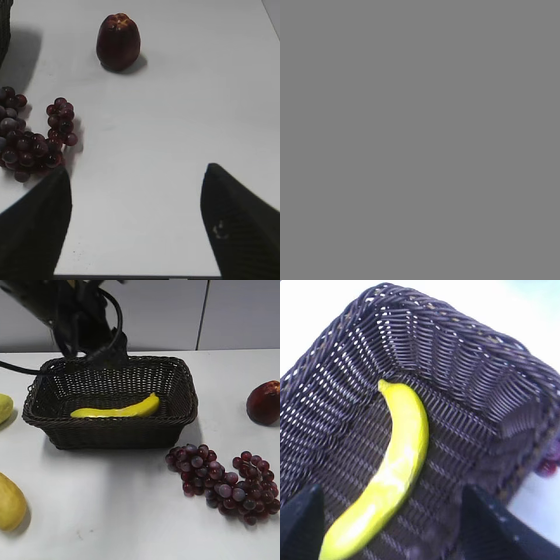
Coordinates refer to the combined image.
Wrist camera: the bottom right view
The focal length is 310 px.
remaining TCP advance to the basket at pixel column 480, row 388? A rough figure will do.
17 centimeters
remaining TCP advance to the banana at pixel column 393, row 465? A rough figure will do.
16 centimeters
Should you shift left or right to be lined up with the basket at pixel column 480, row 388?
right
